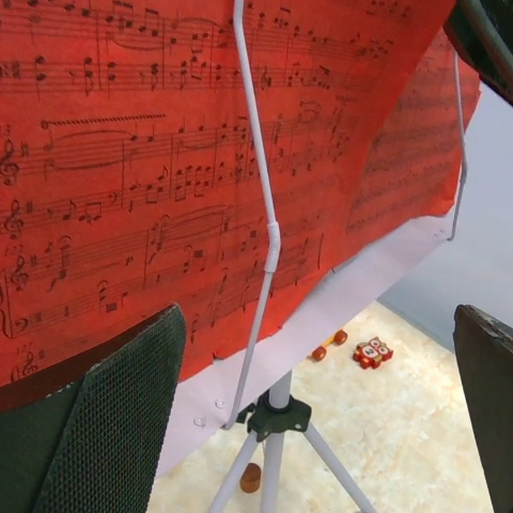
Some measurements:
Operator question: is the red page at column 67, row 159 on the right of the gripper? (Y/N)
N.
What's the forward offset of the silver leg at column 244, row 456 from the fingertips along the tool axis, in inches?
Around 2.2 inches.
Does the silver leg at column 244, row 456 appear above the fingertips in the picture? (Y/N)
N.
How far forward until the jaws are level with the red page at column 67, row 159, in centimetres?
Around 2.2 centimetres.
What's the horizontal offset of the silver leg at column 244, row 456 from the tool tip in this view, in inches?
Left 2.8 inches.
